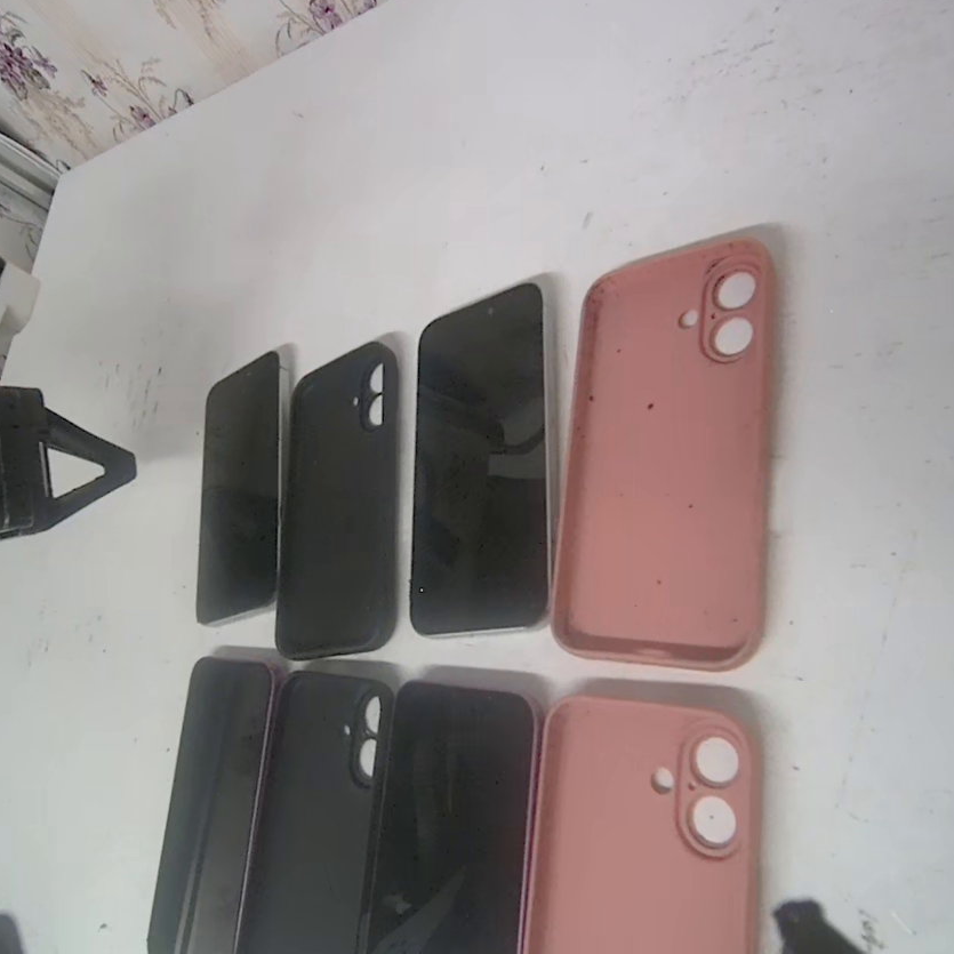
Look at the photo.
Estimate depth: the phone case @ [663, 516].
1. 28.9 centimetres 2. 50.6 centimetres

1

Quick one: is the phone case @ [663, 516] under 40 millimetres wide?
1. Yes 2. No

2

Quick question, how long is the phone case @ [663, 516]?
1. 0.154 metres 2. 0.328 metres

1

